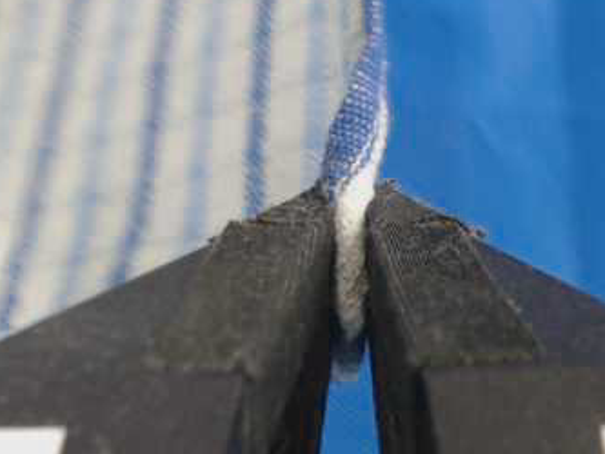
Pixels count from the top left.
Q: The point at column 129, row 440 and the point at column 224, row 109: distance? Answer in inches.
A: 8.2 in.
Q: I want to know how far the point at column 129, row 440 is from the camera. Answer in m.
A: 0.081 m.
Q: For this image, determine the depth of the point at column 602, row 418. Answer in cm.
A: 8.1 cm.
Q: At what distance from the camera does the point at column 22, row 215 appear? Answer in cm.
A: 28.0 cm.
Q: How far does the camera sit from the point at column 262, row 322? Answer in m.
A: 0.106 m.
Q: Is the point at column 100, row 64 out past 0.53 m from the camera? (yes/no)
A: No.
